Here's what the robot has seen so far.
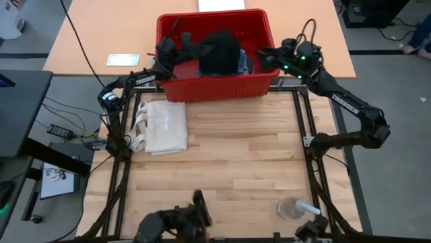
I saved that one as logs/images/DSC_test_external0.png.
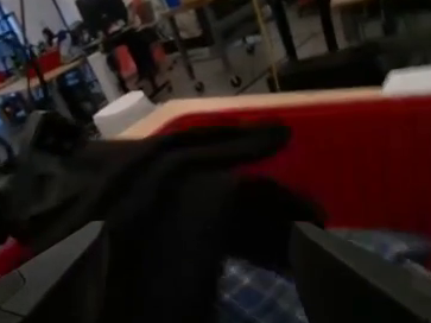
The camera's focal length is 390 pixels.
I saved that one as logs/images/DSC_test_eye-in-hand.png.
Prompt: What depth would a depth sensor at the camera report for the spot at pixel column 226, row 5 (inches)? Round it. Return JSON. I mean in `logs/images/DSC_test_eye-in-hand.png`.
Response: {"estimate_in": 148}

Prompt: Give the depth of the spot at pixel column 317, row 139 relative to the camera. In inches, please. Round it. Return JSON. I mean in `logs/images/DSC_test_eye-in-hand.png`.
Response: {"estimate_in": 21}

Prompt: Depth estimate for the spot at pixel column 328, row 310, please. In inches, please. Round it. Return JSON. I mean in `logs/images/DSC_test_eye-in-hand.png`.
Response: {"estimate_in": 4}

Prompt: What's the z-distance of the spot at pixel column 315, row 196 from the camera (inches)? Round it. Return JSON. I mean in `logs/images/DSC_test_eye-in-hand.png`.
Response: {"estimate_in": 23}

